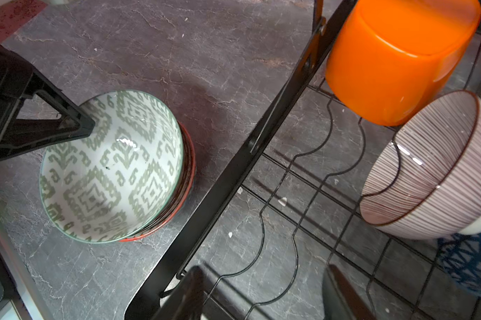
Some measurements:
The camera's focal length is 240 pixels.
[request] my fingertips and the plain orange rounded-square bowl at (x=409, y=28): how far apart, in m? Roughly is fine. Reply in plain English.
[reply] From the fingertips, the distance to the plain orange rounded-square bowl at (x=409, y=28) comes to 0.20 meters.
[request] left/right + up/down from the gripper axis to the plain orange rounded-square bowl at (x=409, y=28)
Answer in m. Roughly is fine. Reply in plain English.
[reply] Aligning the claw with the plain orange rounded-square bowl at (x=409, y=28) in the tool frame takes 0.11 meters to the right and 0.08 meters up.
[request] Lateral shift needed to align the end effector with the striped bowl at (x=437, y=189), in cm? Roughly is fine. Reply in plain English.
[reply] With respect to the gripper tips, the lateral displacement of the striped bowl at (x=437, y=189) is 10 centimeters to the right.
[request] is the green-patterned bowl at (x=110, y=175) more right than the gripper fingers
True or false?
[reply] False.
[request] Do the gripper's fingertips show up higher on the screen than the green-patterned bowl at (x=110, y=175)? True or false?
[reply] False.
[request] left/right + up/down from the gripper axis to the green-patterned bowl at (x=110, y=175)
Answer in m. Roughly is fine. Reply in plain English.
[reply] In the tool frame, pointing the fingers straight at the green-patterned bowl at (x=110, y=175) calls for a shift of 0.15 meters to the left and 0.04 meters down.
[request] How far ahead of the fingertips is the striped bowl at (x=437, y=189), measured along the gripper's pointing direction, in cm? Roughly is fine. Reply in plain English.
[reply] Only counting the approach direction, the striped bowl at (x=437, y=189) is forward of the fingertip plane by 5 centimeters.
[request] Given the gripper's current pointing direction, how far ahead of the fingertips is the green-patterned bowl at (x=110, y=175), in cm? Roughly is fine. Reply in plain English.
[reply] The along-axis distance from the fingertips to the green-patterned bowl at (x=110, y=175) works out to 13 centimeters.
